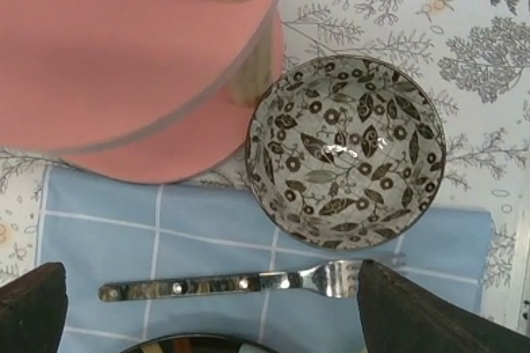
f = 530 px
**What's the remaining forward stroke to the top tier located at [22, 11]?**
~9.8 centimetres

**How far apart sideways are the gripper tips and the fork located at [331, 277], and in what direction?**
7.8 centimetres right

**Operator check: the top tier located at [22, 11] left or right of TCP?**
left

**Tell me whether the patterned bowl located at [346, 135] is left or right of the end effector.**
right

**Would moving the gripper 20 centimetres in its pointing direction leave it still before the fork located at [331, 277]? (Y/N)**
N

**How much further along its pointing direction must the tool tip go to reach the level of the patterned bowl located at [346, 135]?**
~18.7 centimetres

